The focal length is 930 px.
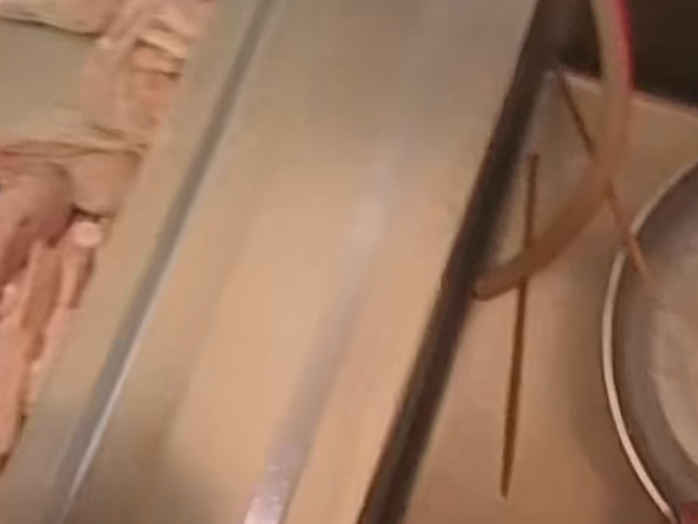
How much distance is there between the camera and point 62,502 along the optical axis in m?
0.519

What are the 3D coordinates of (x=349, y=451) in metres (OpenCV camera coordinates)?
(0.001, 0.095, 0.481)

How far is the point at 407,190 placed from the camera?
49.6 cm

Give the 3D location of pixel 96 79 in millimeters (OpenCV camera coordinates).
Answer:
(-202, -148, 769)

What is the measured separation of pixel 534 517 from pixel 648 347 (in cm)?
16.6

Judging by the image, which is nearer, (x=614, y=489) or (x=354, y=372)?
(x=354, y=372)

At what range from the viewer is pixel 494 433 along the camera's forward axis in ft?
2.478

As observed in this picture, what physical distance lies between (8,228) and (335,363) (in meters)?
0.386

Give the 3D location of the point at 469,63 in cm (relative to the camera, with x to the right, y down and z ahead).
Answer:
(6.8, -11.1, 51.2)

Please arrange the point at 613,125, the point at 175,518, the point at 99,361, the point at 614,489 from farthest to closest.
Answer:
the point at 614,489 → the point at 613,125 → the point at 99,361 → the point at 175,518

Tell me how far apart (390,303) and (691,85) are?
405 millimetres

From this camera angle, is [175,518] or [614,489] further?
[614,489]

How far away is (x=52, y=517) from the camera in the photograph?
51.9 cm

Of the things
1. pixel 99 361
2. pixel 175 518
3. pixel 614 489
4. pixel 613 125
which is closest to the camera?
pixel 175 518

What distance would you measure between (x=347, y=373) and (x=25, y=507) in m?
0.188

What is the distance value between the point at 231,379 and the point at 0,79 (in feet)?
2.081

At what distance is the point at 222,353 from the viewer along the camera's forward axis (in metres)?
0.486

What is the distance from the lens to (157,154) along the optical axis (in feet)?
1.835

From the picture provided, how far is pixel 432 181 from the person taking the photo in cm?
49.5

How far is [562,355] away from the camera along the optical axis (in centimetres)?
76.2

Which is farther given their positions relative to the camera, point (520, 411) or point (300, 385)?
point (520, 411)

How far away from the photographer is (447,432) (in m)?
0.755

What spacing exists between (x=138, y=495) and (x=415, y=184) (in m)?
0.212
